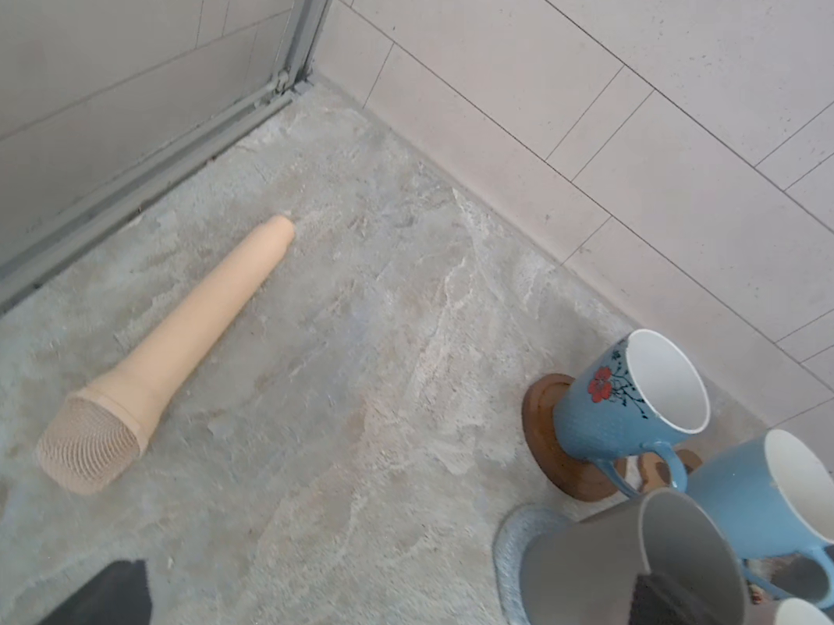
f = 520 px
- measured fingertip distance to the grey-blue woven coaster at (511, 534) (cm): 34.0
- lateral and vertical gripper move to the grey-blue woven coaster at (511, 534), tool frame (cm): 9.4 to the right, 24.7 down
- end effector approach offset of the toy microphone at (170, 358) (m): 0.211
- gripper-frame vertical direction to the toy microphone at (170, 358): down
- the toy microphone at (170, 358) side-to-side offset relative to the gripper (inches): 5.2 to the left
